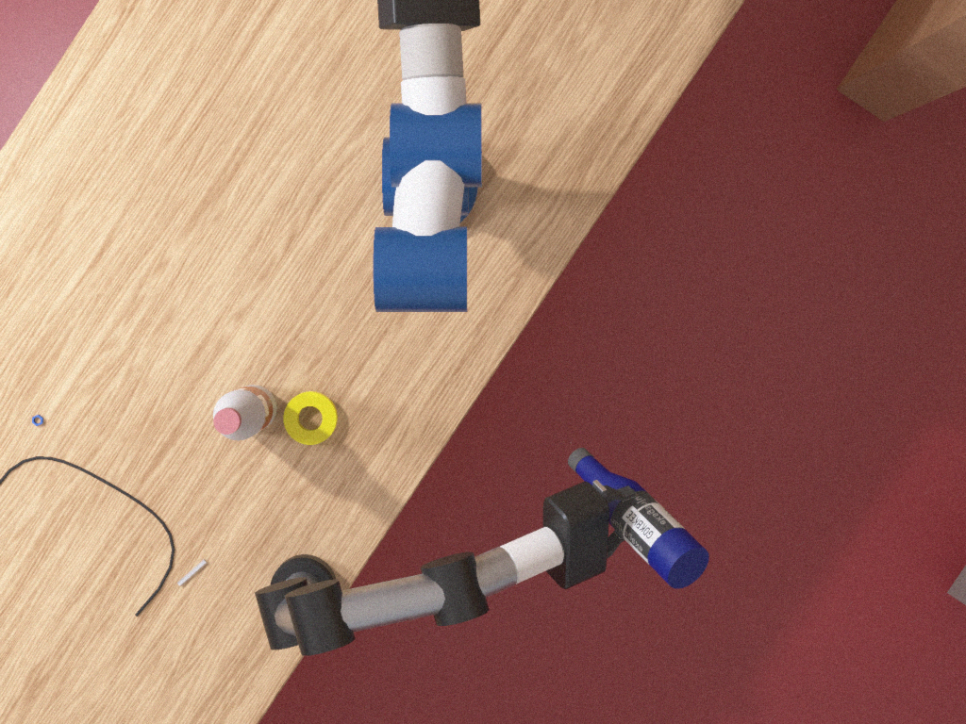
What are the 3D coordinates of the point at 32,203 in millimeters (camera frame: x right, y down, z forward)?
(-576, -203, 2187)

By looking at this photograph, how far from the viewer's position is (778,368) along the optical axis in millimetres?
2841

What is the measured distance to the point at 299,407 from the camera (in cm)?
217.9

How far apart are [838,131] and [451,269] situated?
4.064ft

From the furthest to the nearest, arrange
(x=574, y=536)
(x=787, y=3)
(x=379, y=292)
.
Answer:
(x=787, y=3)
(x=574, y=536)
(x=379, y=292)

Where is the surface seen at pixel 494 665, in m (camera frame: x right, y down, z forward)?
(0.020, 0.507, 2.862)

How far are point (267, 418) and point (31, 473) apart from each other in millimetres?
337

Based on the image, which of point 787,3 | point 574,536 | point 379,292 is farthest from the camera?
point 787,3

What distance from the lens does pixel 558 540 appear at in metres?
2.01

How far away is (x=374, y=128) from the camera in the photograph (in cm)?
218.3

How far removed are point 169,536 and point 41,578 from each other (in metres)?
0.17

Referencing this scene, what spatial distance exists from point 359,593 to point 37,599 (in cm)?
52.2

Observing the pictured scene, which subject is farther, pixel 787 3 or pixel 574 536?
pixel 787 3

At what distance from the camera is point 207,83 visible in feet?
7.16

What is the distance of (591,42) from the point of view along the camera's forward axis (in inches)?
85.79

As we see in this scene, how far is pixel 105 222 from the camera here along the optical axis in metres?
2.19

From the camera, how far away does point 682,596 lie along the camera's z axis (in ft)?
9.37

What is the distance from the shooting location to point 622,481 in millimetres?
2074

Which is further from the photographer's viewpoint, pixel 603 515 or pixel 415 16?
pixel 603 515

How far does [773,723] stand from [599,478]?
95.9cm

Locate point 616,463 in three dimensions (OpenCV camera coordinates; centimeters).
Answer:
(22.2, 16.9, 284.8)

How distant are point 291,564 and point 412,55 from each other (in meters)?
0.70

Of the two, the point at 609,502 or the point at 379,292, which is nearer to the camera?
the point at 379,292
